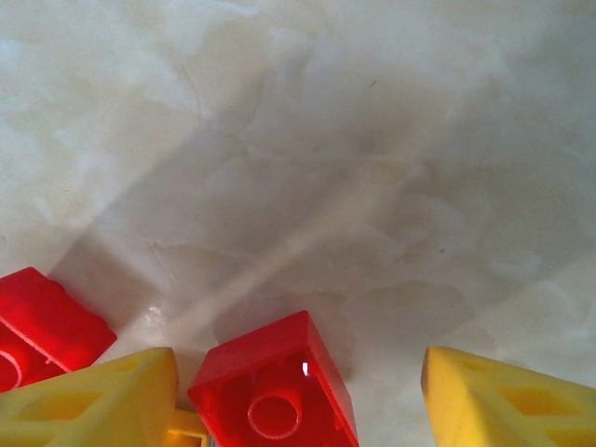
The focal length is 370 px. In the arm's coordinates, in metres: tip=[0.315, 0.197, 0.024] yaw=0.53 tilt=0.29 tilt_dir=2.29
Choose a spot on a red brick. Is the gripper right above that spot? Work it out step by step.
Red brick: pixel (275, 386)
Spot straight below the gripper: (300, 365)
Error right in the picture ≈ -0.006 m
Error up in the picture ≈ -0.002 m
Picture right, in the arm's axes = (cos(yaw), sin(yaw)) = (cos(0.53), sin(0.53)) = (0.863, 0.506)
Picture up, in the arm's axes = (-sin(yaw), cos(yaw)) = (-0.506, 0.863)
Move = error right * picture right + error up * picture up = -0.006 * (0.863, 0.506) + (-0.002) * (-0.506, 0.863) = (-0.004, -0.005) m
Target = tip + move = (0.315, 0.197) + (-0.004, -0.005) = (0.311, 0.192) m
Distance to move = sqrt((-0.004)^2 + (-0.005)^2) = 0.006 m
Lined up (within 0.02 m)? 0.006 < 0.02, so yes
